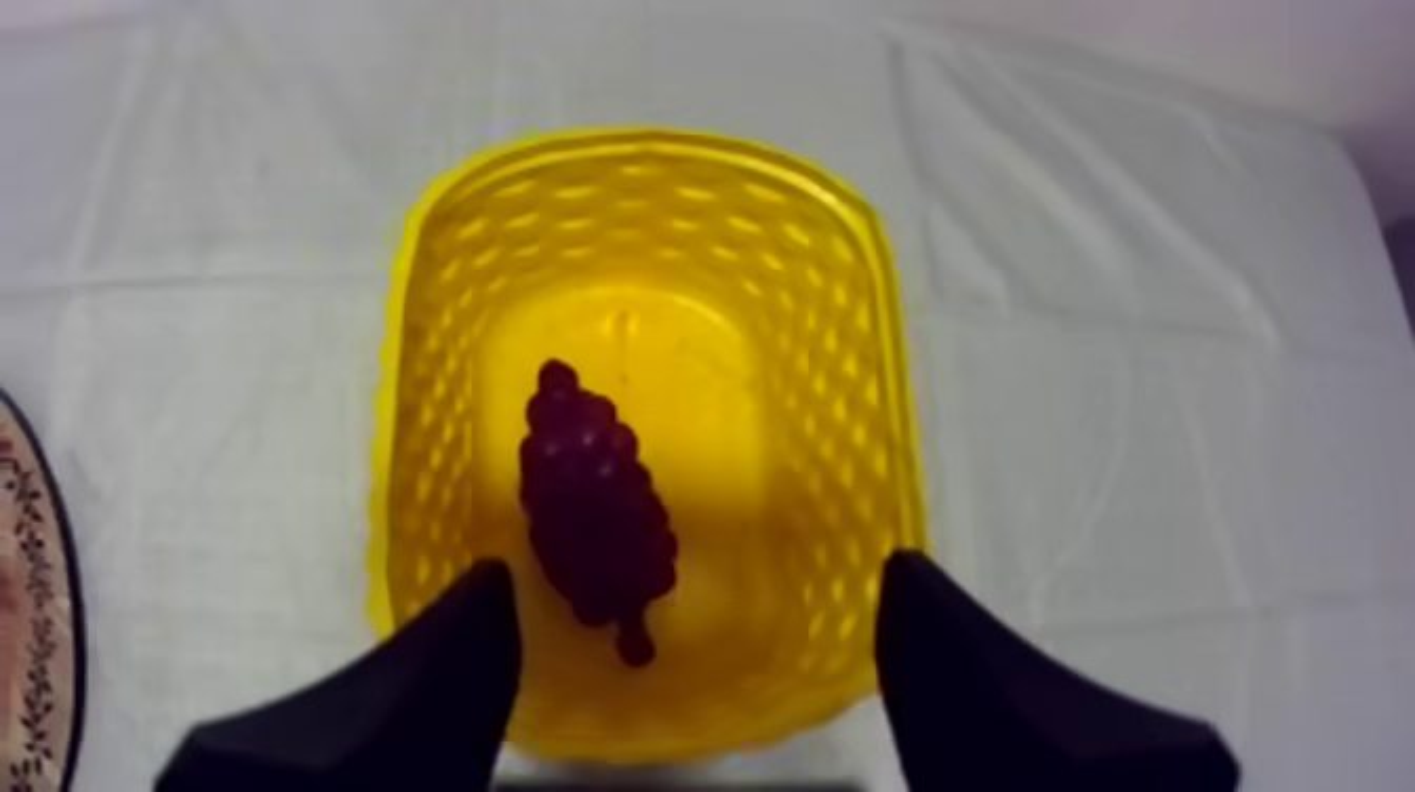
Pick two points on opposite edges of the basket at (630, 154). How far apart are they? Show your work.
Actual size ≈ 18.1 cm
Edge pixels: (371, 446), (917, 446)
Apparent size = 917 - 371 = 546 px
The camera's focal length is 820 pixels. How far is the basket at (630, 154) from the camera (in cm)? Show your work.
Distance = focal length * actual size / apparent size = 820 * 18.1 / 546 = 27.2 cm
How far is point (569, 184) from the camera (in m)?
0.302
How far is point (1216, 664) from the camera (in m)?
0.379
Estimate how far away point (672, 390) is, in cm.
36.8
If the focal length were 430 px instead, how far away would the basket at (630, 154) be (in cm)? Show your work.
Distance = focal length * actual size / apparent size = 430 * 18.1 / 546 = 14.3 cm
